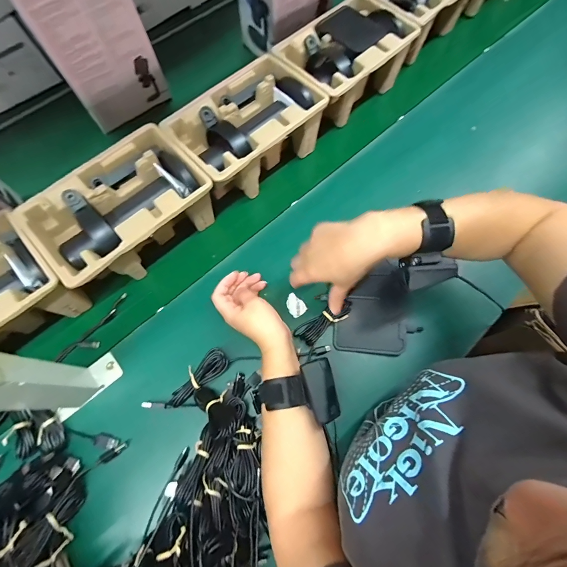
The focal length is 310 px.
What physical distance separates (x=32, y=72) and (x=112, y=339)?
534 millimetres

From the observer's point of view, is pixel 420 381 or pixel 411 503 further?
pixel 420 381

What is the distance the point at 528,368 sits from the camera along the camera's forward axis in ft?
0.895

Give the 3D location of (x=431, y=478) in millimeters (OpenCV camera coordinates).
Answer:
(113, 149, 239)

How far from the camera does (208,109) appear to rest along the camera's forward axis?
47.9cm

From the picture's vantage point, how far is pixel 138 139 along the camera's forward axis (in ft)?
1.497

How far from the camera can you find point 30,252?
1.288 feet

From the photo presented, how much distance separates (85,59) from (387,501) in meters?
0.693

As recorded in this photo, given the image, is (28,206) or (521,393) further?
(28,206)

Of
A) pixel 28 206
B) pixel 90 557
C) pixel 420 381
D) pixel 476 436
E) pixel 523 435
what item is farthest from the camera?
pixel 28 206

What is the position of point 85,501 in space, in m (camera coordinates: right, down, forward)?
(-0.243, 0.267, 0.384)

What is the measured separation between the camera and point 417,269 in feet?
1.137

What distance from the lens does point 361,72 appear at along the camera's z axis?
504 mm

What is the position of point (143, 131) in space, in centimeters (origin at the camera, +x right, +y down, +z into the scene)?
(-20.4, -22.1, 45.7)

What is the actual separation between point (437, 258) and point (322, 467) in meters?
0.267

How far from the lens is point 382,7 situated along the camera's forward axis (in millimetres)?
547

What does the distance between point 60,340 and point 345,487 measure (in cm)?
43.6

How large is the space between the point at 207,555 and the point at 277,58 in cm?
66.3

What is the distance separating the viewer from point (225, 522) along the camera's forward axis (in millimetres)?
351

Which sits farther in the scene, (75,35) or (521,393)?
(75,35)

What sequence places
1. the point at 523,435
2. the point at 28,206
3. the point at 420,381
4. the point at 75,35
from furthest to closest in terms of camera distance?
the point at 75,35
the point at 28,206
the point at 420,381
the point at 523,435

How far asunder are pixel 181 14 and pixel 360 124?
0.487 metres

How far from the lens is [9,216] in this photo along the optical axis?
0.408 m
